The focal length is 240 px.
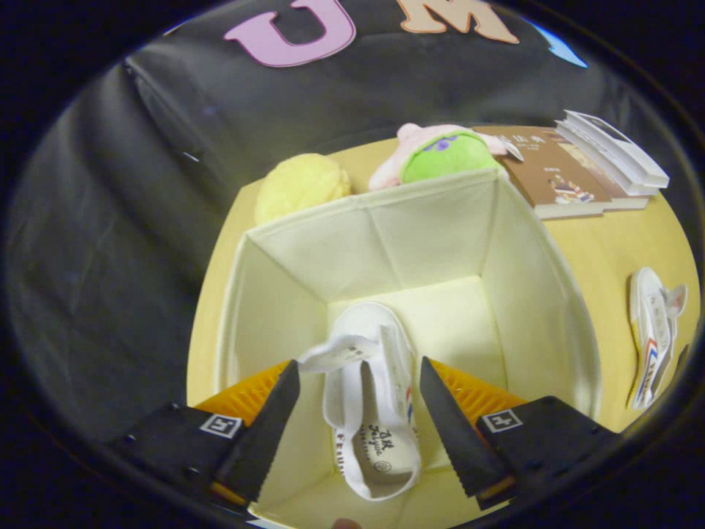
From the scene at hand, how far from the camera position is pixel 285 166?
1.293 feet

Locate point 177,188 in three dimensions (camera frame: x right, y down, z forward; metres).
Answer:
(-0.576, -0.292, 0.599)

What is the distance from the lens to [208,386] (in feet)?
0.967

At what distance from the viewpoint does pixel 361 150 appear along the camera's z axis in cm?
50.9

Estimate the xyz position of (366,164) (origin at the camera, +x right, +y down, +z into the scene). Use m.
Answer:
(0.028, -0.241, 0.468)

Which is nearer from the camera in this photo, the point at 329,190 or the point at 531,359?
the point at 531,359

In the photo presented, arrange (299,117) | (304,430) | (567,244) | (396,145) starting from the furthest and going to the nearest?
1. (299,117)
2. (396,145)
3. (567,244)
4. (304,430)

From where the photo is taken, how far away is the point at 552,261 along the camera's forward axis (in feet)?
0.303

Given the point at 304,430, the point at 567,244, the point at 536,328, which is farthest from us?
the point at 567,244

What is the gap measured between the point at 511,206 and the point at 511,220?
13 millimetres

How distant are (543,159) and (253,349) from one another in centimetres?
50.5

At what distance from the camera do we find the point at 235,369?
0.128 meters

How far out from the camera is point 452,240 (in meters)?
0.188

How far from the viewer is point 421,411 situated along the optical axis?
7.19 inches

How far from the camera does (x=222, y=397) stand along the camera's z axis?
81 millimetres

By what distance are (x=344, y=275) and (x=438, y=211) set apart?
116mm

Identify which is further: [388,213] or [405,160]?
[405,160]

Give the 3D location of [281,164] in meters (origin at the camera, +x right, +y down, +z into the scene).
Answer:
(-0.134, -0.217, 0.405)

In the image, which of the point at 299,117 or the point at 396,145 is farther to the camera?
the point at 299,117

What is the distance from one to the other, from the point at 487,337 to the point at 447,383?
14.5 centimetres

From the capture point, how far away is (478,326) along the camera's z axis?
0.217 metres

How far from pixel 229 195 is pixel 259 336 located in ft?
2.689

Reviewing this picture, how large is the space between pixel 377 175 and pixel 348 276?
0.672 ft
